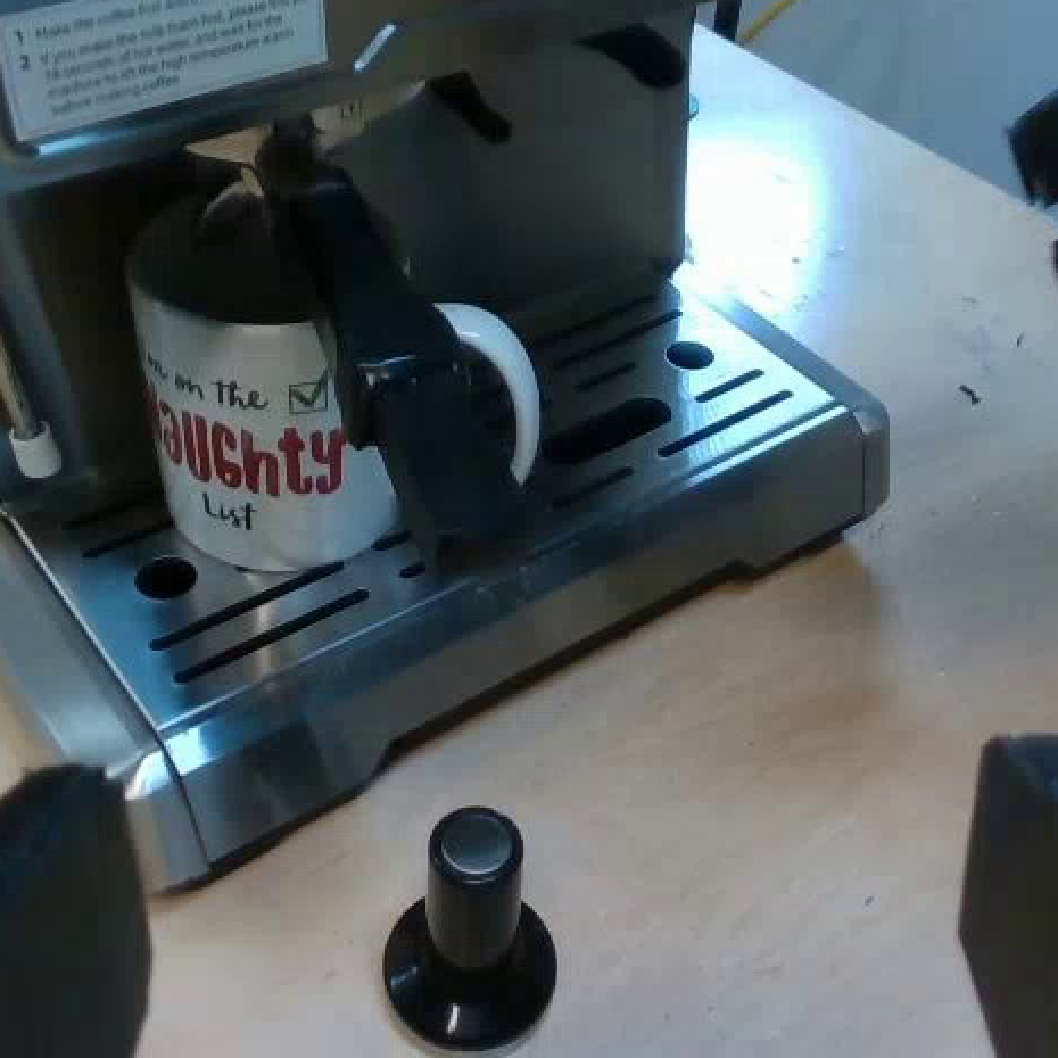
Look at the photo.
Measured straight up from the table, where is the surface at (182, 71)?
Around 0.239 m.

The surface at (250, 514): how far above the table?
Around 0.082 m.

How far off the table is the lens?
Around 0.366 m.

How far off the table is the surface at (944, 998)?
Around 0.000 m.

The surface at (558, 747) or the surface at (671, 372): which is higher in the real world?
The surface at (671, 372).

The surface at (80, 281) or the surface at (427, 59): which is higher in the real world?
The surface at (427, 59).

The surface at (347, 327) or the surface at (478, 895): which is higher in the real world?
The surface at (347, 327).

